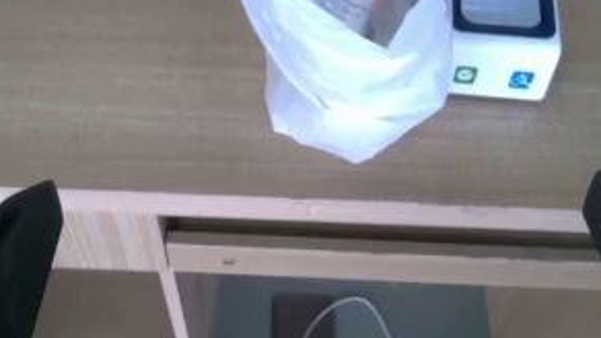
Does the point at [367, 318] appear deeper in the image than the point at [488, 52]? Answer yes or no.
=> yes
depth check: the point at [581, 52] vs the point at [581, 174], which is farther
=> Between the point at [581, 174] and the point at [581, 52], the one that lies farther from the camera is the point at [581, 52].
Hey, which is nearer the camera, the point at [328, 299] or the point at [507, 66]?
=> In this photo, of the point at [328, 299] and the point at [507, 66], the one closer to the camera is the point at [507, 66].
